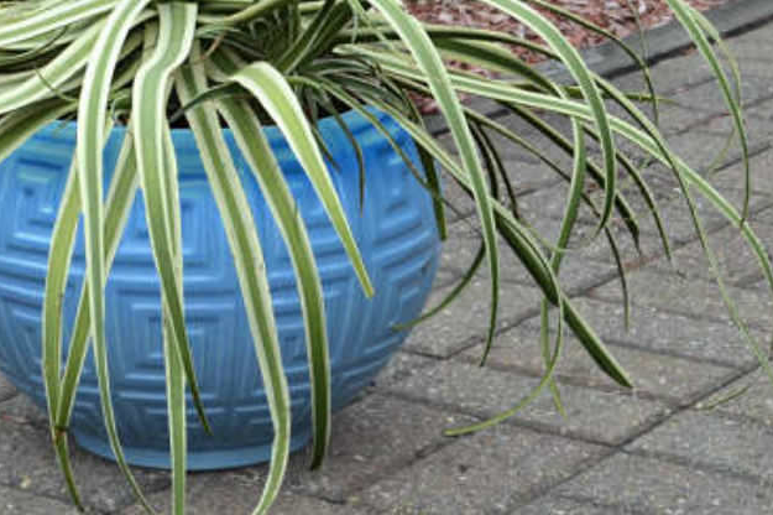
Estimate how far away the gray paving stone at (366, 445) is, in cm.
294.1
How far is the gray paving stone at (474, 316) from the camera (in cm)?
346.1
